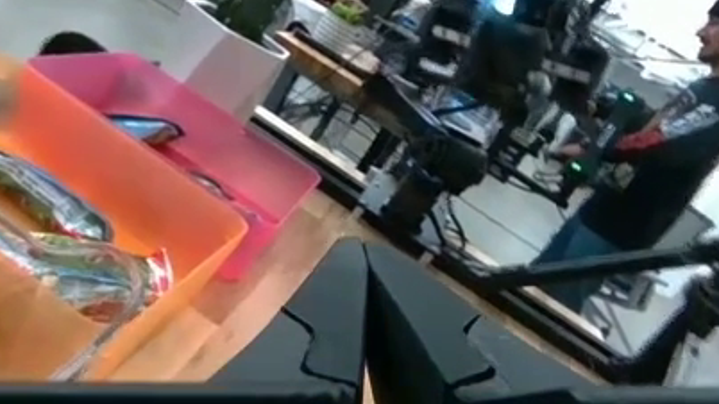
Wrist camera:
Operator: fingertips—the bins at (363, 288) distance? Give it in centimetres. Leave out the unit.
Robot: 2.7
